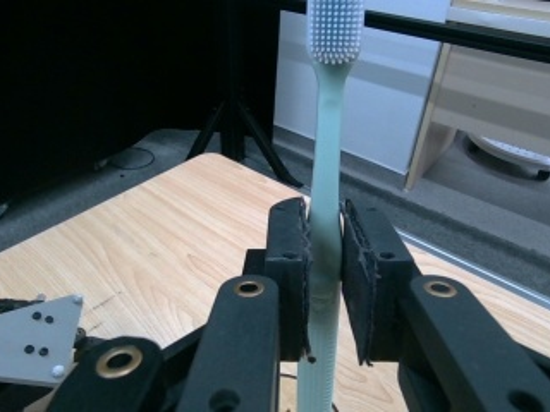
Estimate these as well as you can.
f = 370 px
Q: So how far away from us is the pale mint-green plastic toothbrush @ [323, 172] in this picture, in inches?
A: Around 4.0 inches.
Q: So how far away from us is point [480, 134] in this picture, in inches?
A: Around 51.9 inches.
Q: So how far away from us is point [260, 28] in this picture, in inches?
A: Around 58.8 inches.
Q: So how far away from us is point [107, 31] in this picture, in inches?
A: Around 51.9 inches.
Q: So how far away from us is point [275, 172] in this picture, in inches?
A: Around 62.6 inches.
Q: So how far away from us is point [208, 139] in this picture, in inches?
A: Around 61.8 inches.
